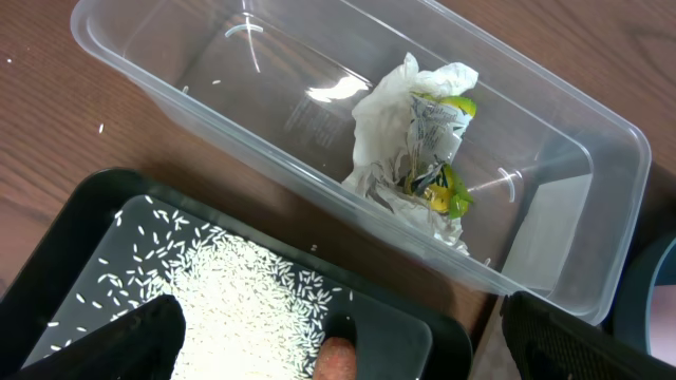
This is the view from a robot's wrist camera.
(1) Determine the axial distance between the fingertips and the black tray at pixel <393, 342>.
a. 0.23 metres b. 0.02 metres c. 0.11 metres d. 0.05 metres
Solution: c
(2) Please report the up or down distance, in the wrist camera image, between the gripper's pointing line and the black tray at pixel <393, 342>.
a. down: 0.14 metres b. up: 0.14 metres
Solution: a
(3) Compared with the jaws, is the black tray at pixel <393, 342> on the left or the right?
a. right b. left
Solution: a
